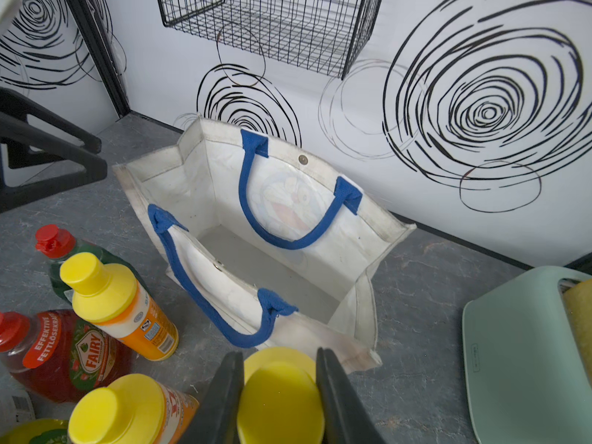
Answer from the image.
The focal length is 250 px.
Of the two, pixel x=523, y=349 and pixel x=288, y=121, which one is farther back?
pixel x=288, y=121
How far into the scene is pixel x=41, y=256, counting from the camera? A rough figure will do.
about 435 mm
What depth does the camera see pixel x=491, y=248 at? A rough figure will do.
about 595 mm
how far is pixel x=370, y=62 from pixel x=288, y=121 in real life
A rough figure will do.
about 212 mm
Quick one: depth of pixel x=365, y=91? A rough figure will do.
about 485 mm
